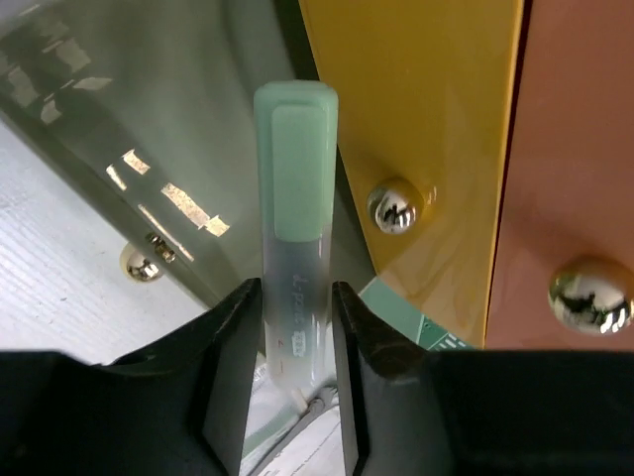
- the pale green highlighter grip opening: 2cm.
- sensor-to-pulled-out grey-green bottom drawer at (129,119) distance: 20cm.
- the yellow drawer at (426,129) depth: 13cm.
